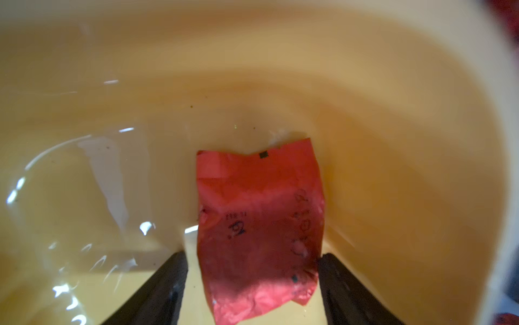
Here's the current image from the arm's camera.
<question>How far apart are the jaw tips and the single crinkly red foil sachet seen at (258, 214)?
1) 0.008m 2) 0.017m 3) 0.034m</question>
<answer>3)</answer>
